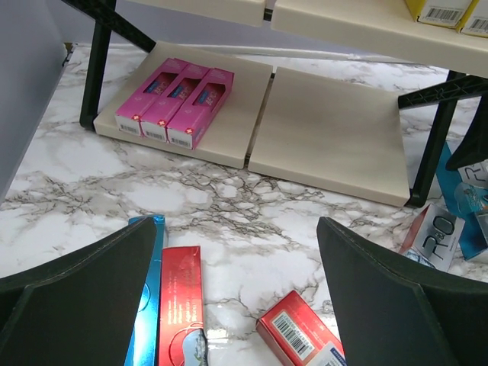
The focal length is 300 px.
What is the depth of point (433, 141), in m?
0.409
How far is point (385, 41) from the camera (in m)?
0.255
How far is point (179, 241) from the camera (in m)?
0.372
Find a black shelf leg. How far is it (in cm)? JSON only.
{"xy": [419, 194], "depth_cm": 41.5}
